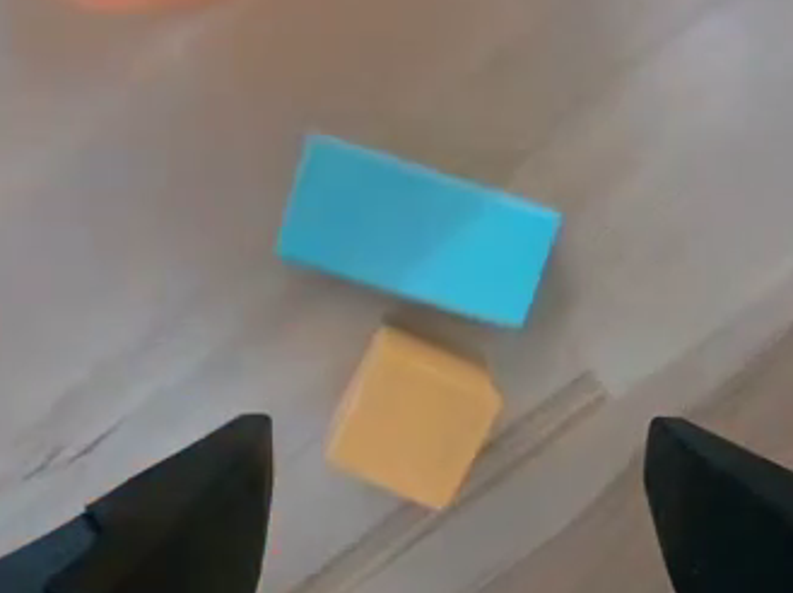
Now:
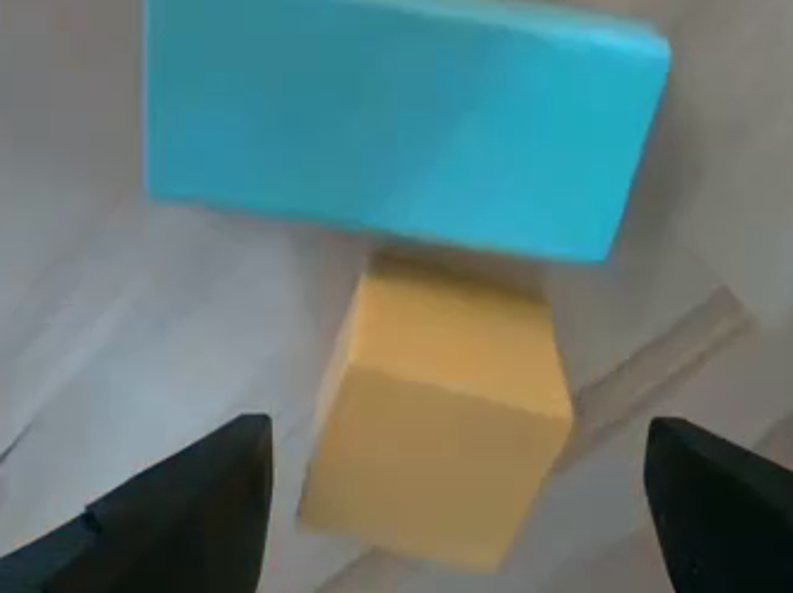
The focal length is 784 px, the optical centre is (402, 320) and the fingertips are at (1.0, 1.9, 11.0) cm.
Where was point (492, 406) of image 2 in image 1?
[457, 391]
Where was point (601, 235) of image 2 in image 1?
[520, 309]
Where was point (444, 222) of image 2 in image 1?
[435, 291]
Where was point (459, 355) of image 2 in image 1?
[436, 367]
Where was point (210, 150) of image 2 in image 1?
[318, 234]
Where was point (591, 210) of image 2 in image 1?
[514, 294]
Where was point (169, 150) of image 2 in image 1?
[297, 230]
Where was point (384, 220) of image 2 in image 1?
[398, 285]
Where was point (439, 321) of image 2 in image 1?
[423, 354]
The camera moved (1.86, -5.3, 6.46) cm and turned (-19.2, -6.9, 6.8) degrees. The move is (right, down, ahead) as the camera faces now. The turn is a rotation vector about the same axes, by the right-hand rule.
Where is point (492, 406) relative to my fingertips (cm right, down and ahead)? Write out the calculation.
Match in image 1: (457, 391)
Lens distortion: small
With the camera's turn undone = (457, 391) rotated by (19.2, 6.9, -6.8) degrees = (549, 110)
Shift in y = 110 - 406 = -296 px
Pixels from centre = 110 - 320 = -210 px
Depth = (focal length * move down - pixels from centre * move ahead) / shift = (784 * (-5.3) - (-210) * 6.46) / (-296) = (-4155.2 - (-1356.6)) / (-296) = -2798.6 / (-296) = 9.5 cm
Right of the camera = (x - centre x) * depth / focal length = (492 - 402) * 9.5 / 784 = 1.1 cm
Down from the camera = (y - centre y) * depth / focal length = (406 - 320) * 9.5 / 784 = 1.0 cm
From the fingertips = (right, down, depth) - fingertips = (1.1, 1.0, 9.5) - (1.0, 1.9, 11.0) = (0.1, -0.9, -1.5) cm
If I closed now, would that point be between the fingertips? maybe
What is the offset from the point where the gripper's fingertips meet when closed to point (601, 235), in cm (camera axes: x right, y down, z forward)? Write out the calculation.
Match in image 1: (520, 309)
Lens distortion: small
With the camera's turn undone = (520, 309) rotated by (19.2, 6.9, -6.8) degrees = (612, 9)
Shift in y = 9 - 235 = -226 px
Pixels from centre = 9 - 320 = -311 px
Depth = (focal length * move down - pixels from centre * move ahead) / shift = (784 * (-5.3) - (-311) * 6.46) / (-226) = (-4155.2 - (-2009.06)) / (-226) = -2146.14 / (-226) = 9.5 cm
Right of the camera = (x - centre x) * depth / focal length = (601 - 402) * 9.5 / 784 = 2.4 cm
Down from the camera = (y - centre y) * depth / focal length = (235 - 320) * 9.5 / 784 = -1.0 cm
From the fingertips = (right, down, depth) - fingertips = (2.4, -1.0, 9.5) - (1.0, 1.9, 11.0) = (1.4, -2.9, -1.5) cm
If I closed now, would that point be between the fingertips? no
